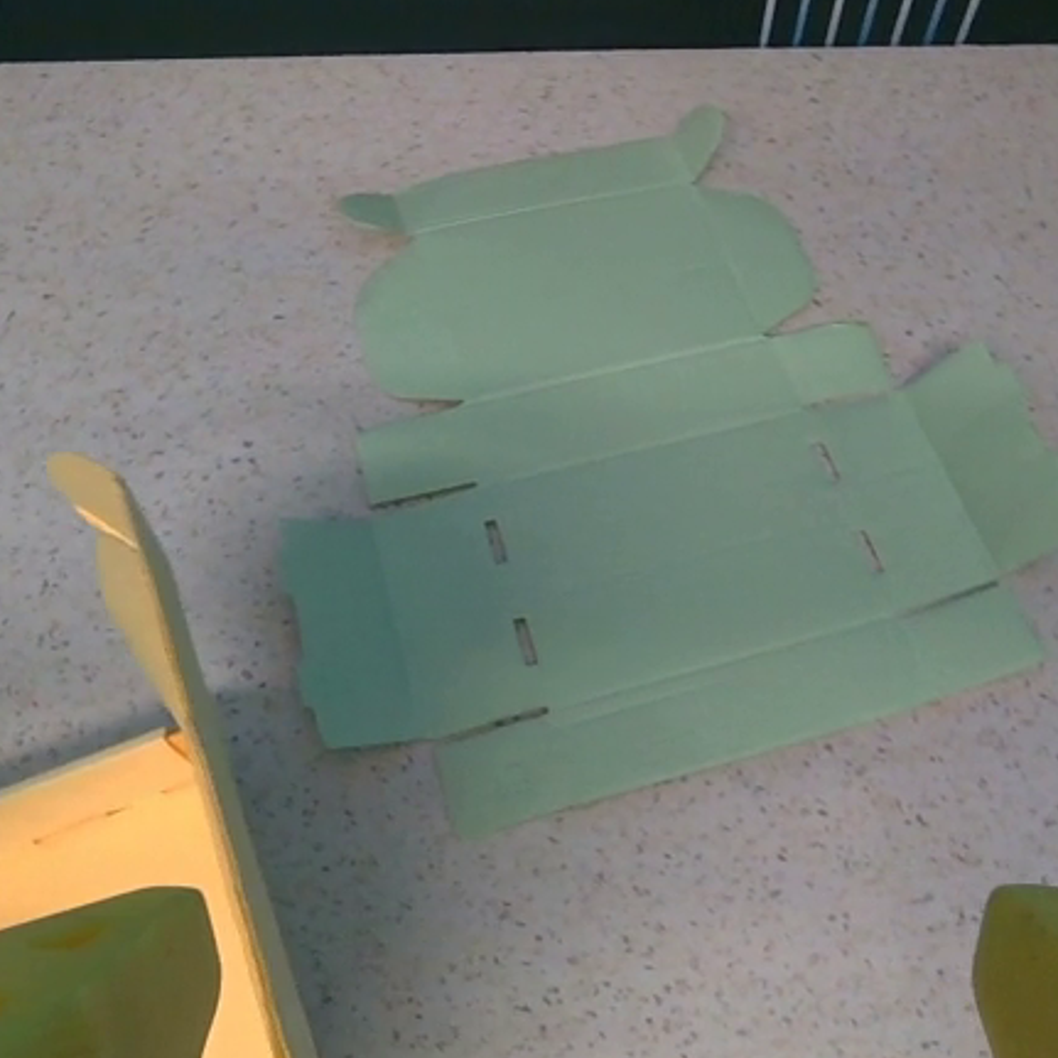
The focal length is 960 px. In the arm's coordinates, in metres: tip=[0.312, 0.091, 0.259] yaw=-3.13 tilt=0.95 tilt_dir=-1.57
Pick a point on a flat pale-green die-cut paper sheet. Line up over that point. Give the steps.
Flat pale-green die-cut paper sheet: pixel (676, 521)
Going straight down, the gripper lands at: (580, 1042)
Offset right in the picture ≈ 0.039 m
Offset up in the picture ≈ 0.194 m
Picture right, in the arm's axes = (cos(yaw), sin(yaw)) = (cos(-3.13), sin(-3.13)) = (-1.000, -0.012)
Picture up, in the arm's axes = (-sin(yaw), cos(yaw)) = (0.012, -1.000)
Move = offset right × picture right + offset up × picture up = 0.039 × (-1.000, -0.012) + 0.194 × (0.012, -1.000) = (-0.037, -0.194) m
New position = tip + move = (0.312, 0.091) + (-0.037, -0.194) = (0.275, -0.103) m
Length of the move = √((-0.037)² + (-0.194)²) = 0.197 m
Lined up already (within 0.02 m)? 0.197 ≥ 0.02, so no
